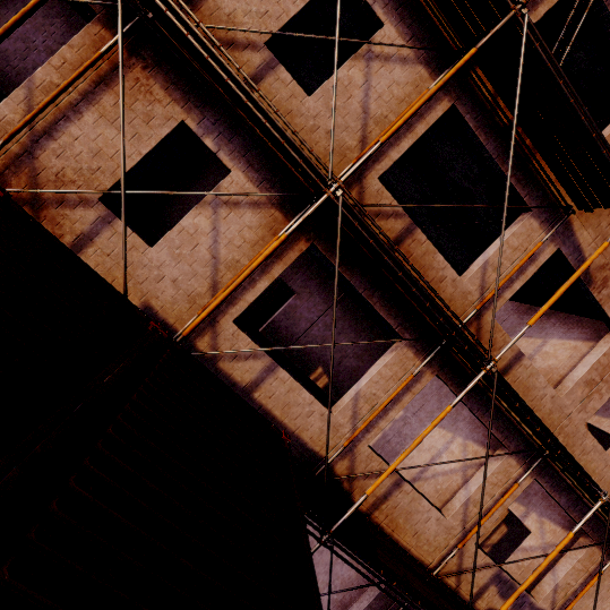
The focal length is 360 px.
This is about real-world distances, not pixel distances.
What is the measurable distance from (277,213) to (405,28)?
4286mm

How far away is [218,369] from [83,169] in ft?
13.9

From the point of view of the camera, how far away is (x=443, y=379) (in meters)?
7.98

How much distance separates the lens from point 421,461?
36.1 feet

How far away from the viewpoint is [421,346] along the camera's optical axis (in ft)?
25.5

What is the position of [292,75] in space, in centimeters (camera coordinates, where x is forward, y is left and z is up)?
(1284, 43, 834)

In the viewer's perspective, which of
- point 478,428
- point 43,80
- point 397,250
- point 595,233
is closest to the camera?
point 397,250

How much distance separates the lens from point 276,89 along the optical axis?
6480mm

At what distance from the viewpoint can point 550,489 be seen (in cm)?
895

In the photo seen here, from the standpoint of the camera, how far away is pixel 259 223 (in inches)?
269

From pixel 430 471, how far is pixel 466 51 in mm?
10387

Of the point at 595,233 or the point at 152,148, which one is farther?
the point at 595,233

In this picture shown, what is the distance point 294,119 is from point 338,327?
34.0 ft

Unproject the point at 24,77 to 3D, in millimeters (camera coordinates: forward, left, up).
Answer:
(12669, 9577, 7814)

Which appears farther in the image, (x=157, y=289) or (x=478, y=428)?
(x=478, y=428)

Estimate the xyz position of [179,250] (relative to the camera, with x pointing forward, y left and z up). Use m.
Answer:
(6.73, 2.28, 1.00)

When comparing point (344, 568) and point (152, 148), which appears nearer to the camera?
point (152, 148)

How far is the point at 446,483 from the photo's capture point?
385 inches

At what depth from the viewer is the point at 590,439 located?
889cm

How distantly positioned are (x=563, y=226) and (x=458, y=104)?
3.64 meters

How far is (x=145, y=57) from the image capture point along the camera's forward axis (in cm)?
611

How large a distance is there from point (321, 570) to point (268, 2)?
1398 centimetres

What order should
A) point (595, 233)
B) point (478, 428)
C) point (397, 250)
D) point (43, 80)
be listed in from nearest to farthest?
point (397, 250), point (43, 80), point (595, 233), point (478, 428)
